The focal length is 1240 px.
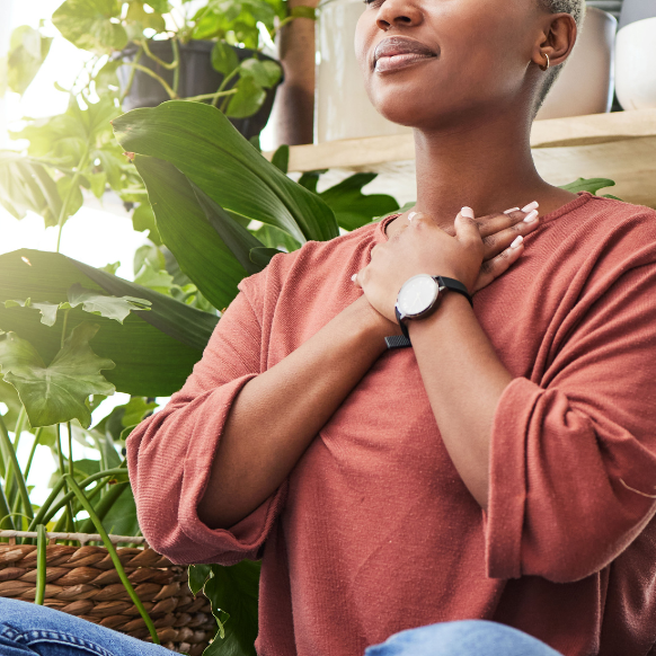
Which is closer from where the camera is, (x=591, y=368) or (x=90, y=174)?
(x=591, y=368)

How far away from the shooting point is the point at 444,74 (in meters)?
1.01

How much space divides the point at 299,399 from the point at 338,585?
0.47ft

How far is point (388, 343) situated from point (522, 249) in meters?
0.14

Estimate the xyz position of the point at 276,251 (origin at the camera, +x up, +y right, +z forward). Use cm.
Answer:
(8, -5, 126)

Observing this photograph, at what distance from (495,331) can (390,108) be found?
214 millimetres

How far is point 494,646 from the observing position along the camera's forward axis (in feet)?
2.30

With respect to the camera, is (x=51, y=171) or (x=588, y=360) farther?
(x=51, y=171)

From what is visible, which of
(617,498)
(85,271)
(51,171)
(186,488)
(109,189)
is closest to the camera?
(617,498)

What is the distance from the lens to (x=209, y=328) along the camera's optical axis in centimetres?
125

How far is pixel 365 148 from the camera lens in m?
1.56

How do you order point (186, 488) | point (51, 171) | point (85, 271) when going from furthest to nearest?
point (51, 171), point (85, 271), point (186, 488)

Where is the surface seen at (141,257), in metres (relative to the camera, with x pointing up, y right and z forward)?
(0.10, -0.27, 1.83)

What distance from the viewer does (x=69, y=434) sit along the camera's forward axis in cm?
132

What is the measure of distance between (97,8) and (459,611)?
1.08 meters

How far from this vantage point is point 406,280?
0.94 metres

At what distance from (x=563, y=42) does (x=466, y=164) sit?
14cm

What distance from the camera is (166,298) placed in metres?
1.25

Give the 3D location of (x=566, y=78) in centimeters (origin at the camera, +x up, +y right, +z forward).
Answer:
(30, 28, 144)

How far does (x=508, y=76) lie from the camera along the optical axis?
1.03 m

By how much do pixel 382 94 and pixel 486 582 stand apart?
0.40m

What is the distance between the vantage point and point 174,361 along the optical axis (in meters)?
1.25

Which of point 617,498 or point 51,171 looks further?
point 51,171
